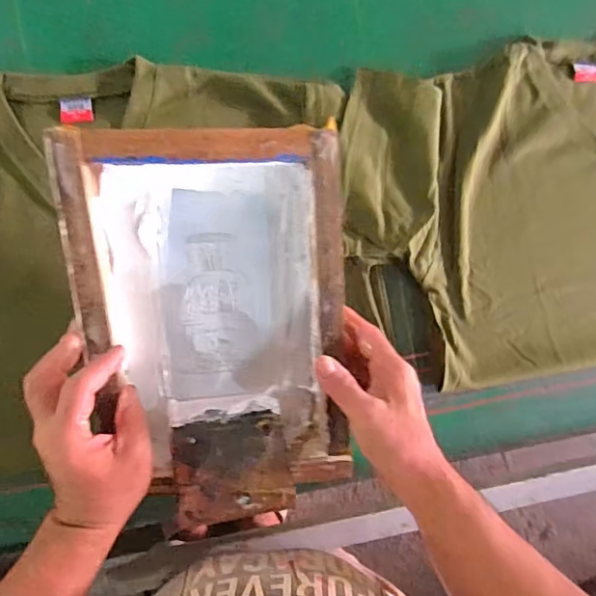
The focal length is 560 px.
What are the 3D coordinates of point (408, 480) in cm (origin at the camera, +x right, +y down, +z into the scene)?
(8.9, 15.0, 43.4)

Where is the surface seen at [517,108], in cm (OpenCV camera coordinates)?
(23.9, -20.0, 64.9)

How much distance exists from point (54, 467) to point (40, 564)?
7.5cm

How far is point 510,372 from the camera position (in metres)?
0.597

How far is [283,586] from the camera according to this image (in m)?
0.387

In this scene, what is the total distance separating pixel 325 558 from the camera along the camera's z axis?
44.4 cm

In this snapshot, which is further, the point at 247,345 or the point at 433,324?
the point at 433,324

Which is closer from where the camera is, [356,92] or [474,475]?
[356,92]

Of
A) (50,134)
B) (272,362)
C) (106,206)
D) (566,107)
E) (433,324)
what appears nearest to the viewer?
(50,134)

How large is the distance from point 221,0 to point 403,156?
25.3 centimetres

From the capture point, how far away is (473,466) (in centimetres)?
140.4

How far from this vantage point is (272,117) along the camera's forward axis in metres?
0.605

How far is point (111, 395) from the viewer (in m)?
0.465

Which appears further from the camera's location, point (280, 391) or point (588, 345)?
point (588, 345)

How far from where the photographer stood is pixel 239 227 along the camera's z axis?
0.505m

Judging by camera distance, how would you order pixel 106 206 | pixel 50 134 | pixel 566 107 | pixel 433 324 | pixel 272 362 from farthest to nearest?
pixel 566 107
pixel 433 324
pixel 272 362
pixel 106 206
pixel 50 134

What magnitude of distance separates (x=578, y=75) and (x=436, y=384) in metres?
0.394

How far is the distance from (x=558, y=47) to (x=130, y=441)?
630mm

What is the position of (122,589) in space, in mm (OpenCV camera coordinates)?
(-178, 298, 526)

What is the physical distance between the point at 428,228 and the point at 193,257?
251 millimetres

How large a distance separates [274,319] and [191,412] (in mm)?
115

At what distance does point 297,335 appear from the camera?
526mm

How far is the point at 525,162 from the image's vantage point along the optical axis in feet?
2.129
